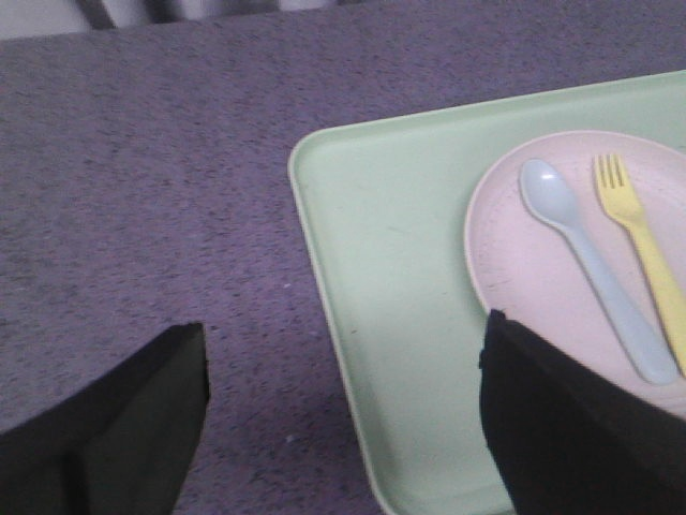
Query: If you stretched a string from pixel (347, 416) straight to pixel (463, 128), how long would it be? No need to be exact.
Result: 228 millimetres.
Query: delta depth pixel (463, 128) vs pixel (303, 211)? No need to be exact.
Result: 56 millimetres.
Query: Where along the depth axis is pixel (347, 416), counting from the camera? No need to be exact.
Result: 296 millimetres.
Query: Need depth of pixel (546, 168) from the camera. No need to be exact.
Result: 379 millimetres.
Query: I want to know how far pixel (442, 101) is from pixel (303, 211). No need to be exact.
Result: 156 millimetres.
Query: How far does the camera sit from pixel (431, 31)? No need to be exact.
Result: 456 millimetres.
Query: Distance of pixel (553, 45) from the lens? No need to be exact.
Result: 454 millimetres.
